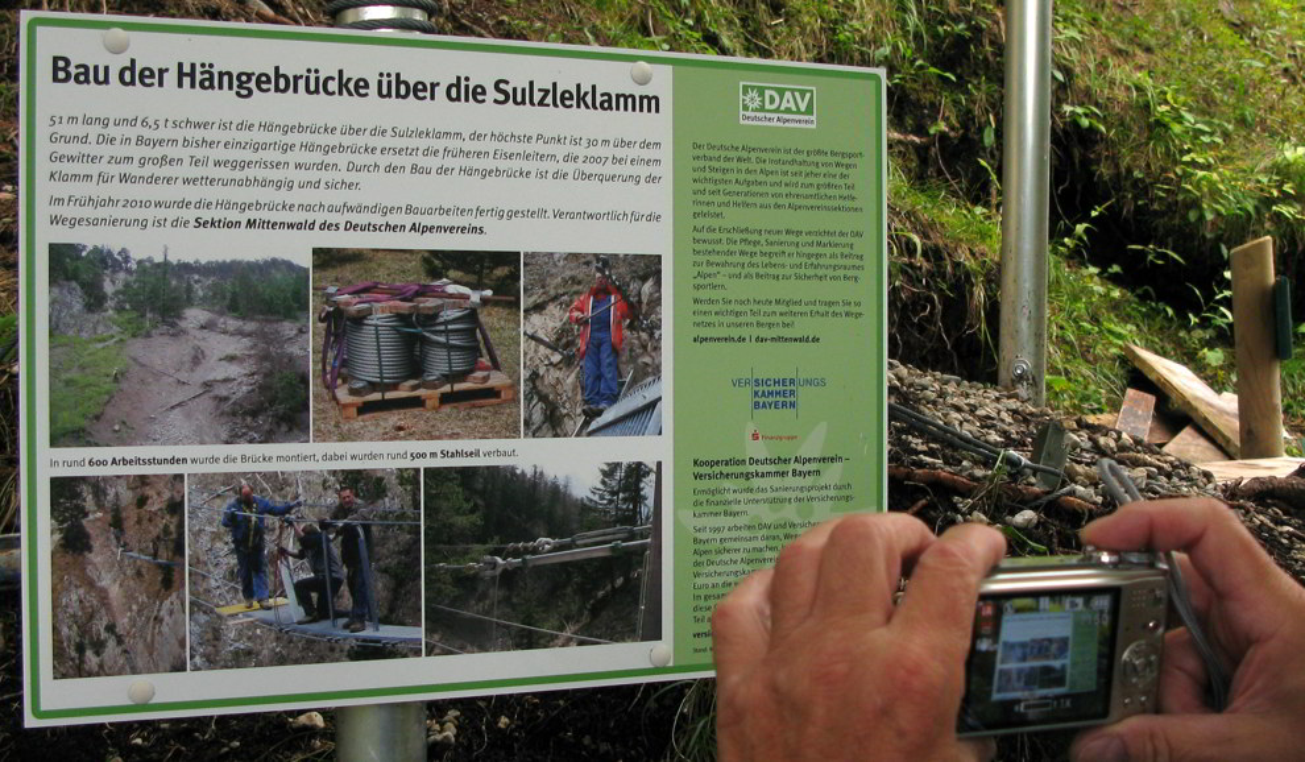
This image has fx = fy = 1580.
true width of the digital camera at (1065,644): 92 mm.
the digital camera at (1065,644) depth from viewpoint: 580 mm.
